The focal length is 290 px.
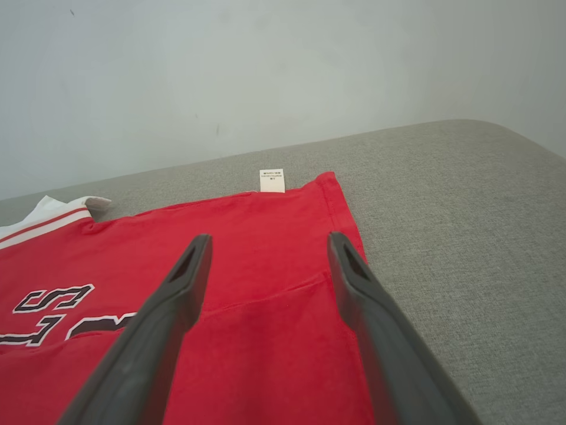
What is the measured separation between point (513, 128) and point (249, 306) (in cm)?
65.2

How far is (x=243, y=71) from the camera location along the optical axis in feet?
1.730

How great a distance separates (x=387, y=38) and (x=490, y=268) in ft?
1.480

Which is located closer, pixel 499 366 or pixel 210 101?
pixel 499 366

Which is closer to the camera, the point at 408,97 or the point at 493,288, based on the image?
the point at 493,288

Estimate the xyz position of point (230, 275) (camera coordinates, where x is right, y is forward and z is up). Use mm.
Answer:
(-39, 214, -47)

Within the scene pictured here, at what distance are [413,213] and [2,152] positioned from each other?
79.9 cm

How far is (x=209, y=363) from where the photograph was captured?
6.30 inches

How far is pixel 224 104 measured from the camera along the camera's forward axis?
557mm

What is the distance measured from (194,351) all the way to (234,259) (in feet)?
0.260

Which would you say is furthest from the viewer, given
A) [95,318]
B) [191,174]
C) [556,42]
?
[556,42]

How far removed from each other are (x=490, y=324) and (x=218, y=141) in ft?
1.770

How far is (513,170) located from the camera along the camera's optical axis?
287 mm

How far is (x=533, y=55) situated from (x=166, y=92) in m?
0.650

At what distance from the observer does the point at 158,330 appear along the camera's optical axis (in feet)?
0.225

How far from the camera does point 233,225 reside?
0.265m

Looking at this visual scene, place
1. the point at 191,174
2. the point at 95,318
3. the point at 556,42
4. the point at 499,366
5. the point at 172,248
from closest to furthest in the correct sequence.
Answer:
the point at 499,366
the point at 95,318
the point at 172,248
the point at 191,174
the point at 556,42

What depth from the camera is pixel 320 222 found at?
0.819ft

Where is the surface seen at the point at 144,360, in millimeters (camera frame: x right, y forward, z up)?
(-31, 61, -33)

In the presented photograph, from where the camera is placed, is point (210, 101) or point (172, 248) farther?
point (210, 101)

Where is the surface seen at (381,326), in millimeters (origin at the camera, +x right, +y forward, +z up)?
(24, 69, -28)

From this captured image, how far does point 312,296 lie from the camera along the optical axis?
18.8cm

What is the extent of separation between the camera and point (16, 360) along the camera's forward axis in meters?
0.176
